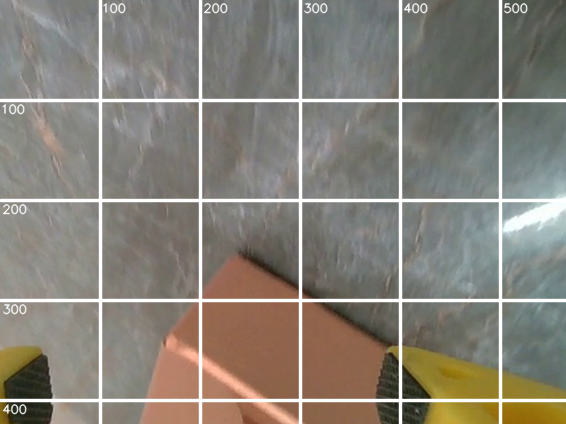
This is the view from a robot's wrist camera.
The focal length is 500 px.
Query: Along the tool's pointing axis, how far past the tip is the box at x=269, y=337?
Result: 5.4 cm or so.
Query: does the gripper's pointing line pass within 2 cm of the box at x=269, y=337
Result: No
